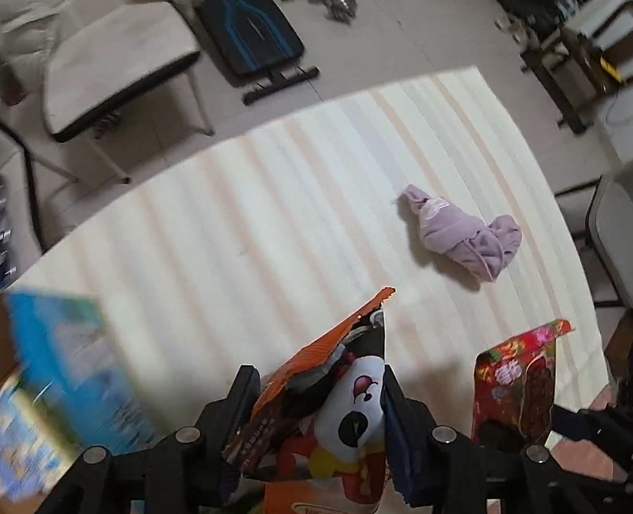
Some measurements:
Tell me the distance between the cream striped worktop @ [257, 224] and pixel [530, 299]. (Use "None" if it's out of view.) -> approx. 281 millimetres
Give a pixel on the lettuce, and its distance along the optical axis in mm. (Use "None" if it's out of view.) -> None
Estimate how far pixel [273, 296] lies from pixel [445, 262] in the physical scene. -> approx. 154 millimetres
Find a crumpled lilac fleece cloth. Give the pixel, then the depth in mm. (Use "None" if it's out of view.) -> [464, 238], 236 millimetres
